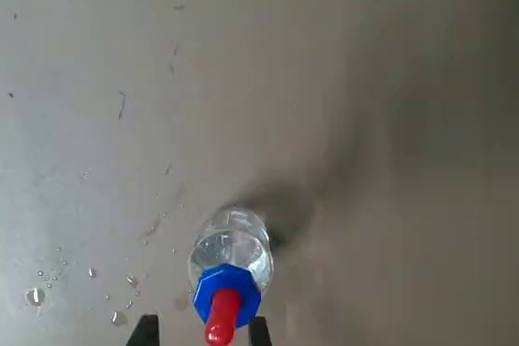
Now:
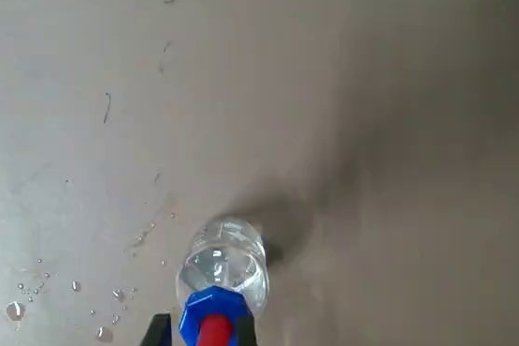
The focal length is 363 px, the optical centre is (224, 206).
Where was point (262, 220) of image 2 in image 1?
[266, 209]
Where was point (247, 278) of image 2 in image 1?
[253, 260]
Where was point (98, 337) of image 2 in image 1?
[113, 321]
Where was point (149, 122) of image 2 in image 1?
[159, 118]
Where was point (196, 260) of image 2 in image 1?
[207, 243]
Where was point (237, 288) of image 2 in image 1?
[244, 267]
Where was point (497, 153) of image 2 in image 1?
[486, 144]
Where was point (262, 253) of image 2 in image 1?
[266, 239]
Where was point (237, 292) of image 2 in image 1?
[245, 269]
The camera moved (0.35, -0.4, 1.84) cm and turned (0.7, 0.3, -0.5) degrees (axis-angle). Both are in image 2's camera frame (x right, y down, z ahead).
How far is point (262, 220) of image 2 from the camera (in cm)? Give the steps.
In image 1: (266, 209)
Lens distortion: small
Without the rotation = (266, 209) rotated by (-0.7, -0.3, 0.5) degrees = (264, 214)
Disparity in y = 214 - 220 = -6 px, too small to triangulate
Estimated depth ≈ 26.7 cm
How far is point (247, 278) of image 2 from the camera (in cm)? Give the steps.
In image 1: (253, 260)
Lens distortion: small
Without the rotation = (253, 260) rotated by (-0.7, -0.3, 0.5) degrees = (251, 265)
Disparity in y = 265 - 278 = -13 px
Pixels from centre = 265 - 206 = 59 px
Depth = (focal length × move down - pixels from centre × move ahead) / disparity = (363 × (-0.4) - 59 × 1.84) / (-13) = (-145.2 - 108.56) / (-13) = -253.76 / (-13) = 19.5 cm
